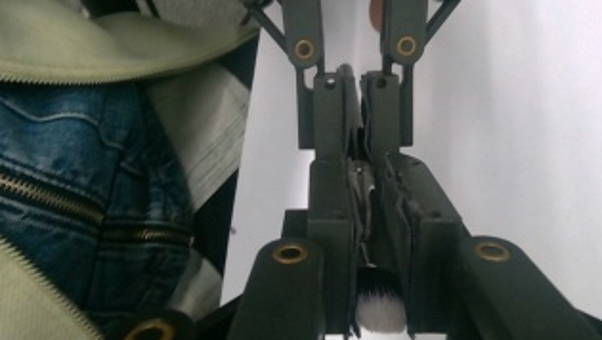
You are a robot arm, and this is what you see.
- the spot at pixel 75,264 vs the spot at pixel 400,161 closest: spot at pixel 400,161
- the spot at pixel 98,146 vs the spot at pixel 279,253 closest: spot at pixel 279,253
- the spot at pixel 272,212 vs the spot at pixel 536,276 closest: spot at pixel 536,276
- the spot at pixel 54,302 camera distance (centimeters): 19.6
